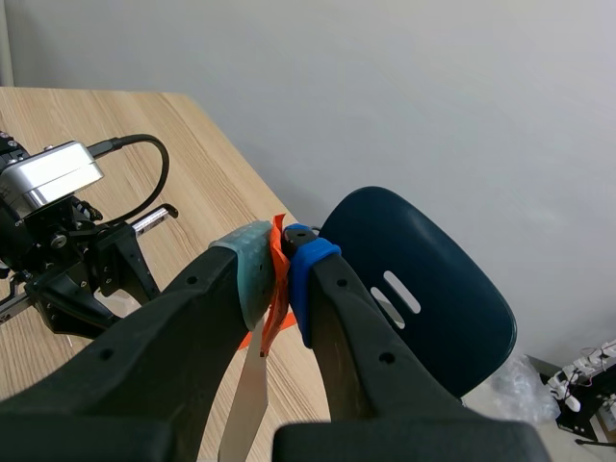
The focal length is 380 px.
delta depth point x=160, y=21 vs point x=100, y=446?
103.8 cm.
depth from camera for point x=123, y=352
6.3 cm.
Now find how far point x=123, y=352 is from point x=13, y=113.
84.5 cm.
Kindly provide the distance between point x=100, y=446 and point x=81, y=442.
0.2 cm.
